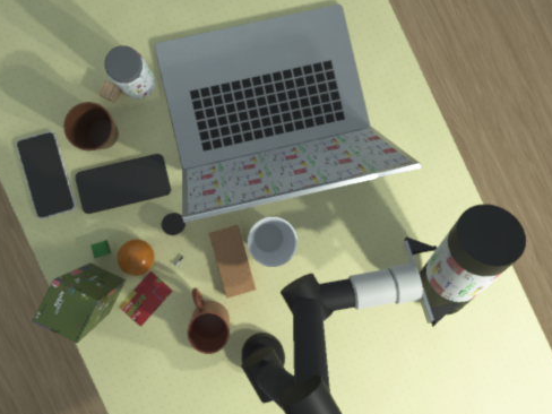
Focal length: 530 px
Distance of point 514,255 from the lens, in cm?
Approximately 69.1 centimeters.
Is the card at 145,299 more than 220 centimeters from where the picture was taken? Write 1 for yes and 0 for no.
0
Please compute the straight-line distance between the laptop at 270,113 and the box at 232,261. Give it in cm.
About 27.4 centimeters apart.
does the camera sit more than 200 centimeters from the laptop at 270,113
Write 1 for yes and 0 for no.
0
